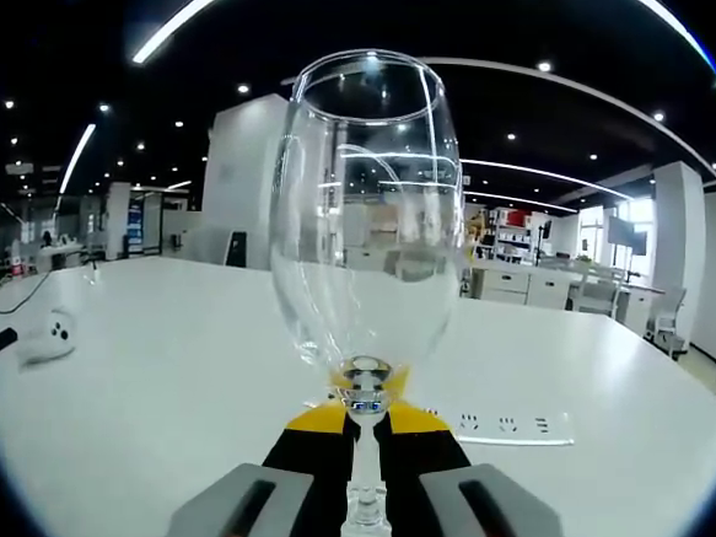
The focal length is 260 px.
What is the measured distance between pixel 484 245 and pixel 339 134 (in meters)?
5.187

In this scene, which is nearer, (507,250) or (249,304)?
(249,304)

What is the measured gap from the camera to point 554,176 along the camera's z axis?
3768 mm

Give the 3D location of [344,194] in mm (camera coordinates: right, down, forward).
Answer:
(-4, -23, 80)

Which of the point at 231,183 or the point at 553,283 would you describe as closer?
the point at 553,283

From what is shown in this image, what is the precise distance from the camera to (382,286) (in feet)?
0.268

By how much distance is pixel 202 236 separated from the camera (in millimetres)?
1619

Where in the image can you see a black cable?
[10, 309]

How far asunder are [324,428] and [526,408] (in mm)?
289

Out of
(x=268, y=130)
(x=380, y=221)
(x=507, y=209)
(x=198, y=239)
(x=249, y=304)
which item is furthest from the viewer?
(x=507, y=209)

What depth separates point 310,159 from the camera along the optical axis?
0.267 feet

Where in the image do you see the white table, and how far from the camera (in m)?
(165,396), 0.213 m

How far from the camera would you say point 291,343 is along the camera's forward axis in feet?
1.357

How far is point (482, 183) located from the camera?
15.141 feet

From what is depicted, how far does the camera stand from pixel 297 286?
8.5cm

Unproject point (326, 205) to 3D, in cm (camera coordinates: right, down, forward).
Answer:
(-1.0, -2.0, 8.1)

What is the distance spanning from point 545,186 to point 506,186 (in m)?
0.992

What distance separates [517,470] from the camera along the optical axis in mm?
144

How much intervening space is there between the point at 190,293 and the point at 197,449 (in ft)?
1.996
